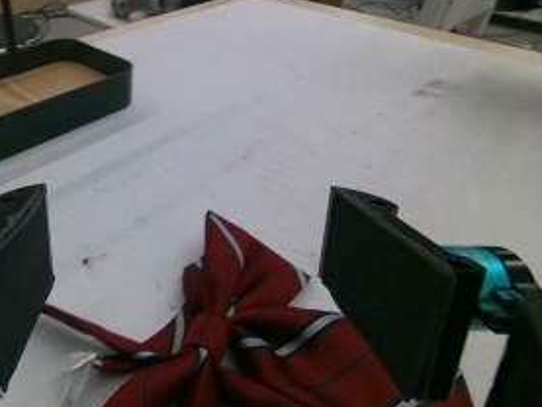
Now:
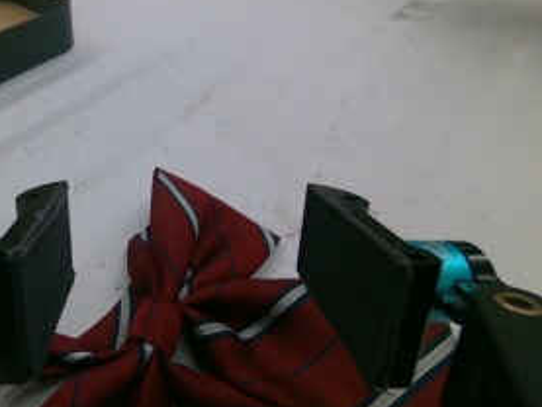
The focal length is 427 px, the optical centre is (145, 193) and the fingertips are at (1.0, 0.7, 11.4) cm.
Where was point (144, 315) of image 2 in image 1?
[199, 327]
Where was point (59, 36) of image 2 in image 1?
[120, 94]
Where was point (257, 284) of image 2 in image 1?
[291, 311]
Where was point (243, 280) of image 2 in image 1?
[280, 307]
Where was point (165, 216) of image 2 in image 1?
[216, 249]
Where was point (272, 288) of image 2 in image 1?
[304, 315]
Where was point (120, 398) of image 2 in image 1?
[179, 391]
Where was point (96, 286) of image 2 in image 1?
[155, 304]
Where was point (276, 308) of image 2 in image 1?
[307, 331]
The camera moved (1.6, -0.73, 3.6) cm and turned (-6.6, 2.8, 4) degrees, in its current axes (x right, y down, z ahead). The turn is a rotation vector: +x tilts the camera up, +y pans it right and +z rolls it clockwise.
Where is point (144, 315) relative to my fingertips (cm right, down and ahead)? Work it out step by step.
Match in image 1: (199, 327)
Lens distortion: small
With the camera's turn undone = (199, 327) rotated by (6.6, -2.8, -4) degrees = (184, 271)
Shift in y = 271 - 315 = -44 px
Pixels from centre = 271 - 193 = 78 px
Depth = (focal length * move down - pixels from centre * move ahead) / shift = (427 * (-0.73) - 78 * 3.6) / (-44) = (-311.71 - 280.8) / (-44) = -592.51 / (-44) = 13.5 cm
Right of the camera = (x - centre x) * depth / focal length = (144 - 145) * 13.5 / 427 = 0.0 cm
Down from the camera = (y - centre y) * depth / focal length = (315 - 193) * 13.5 / 427 = 3.9 cm
Offset = (right, down, depth) - fingertips = (0.0, 3.9, 13.5) - (1.0, 0.7, 11.4) = (-1.0, 3.2, 2.1) cm
Between the fingers? no
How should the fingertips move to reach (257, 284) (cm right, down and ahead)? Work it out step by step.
Match in image 1: (291, 311)
Lens distortion: small
With the camera's turn undone = (291, 311) rotated by (6.6, -2.8, -4) degrees = (271, 249)
Shift in y = 249 - 284 = -35 px
Pixels from centre = 249 - 193 = 56 px
Depth = (focal length * move down - pixels from centre * move ahead) / shift = (427 * (-0.73) - 56 * 3.6) / (-35) = (-311.71 - 201.6) / (-35) = -513.31 / (-35) = 14.7 cm
Right of the camera = (x - centre x) * depth / focal length = (257 - 145) * 14.7 / 427 = 3.9 cm
Down from the camera = (y - centre y) * depth / focal length = (284 - 193) * 14.7 / 427 = 3.1 cm
Offset = (right, down, depth) - fingertips = (3.9, 3.1, 14.7) - (1.0, 0.7, 11.4) = (2.9, 2.4, 3.3) cm
Between the fingers? no
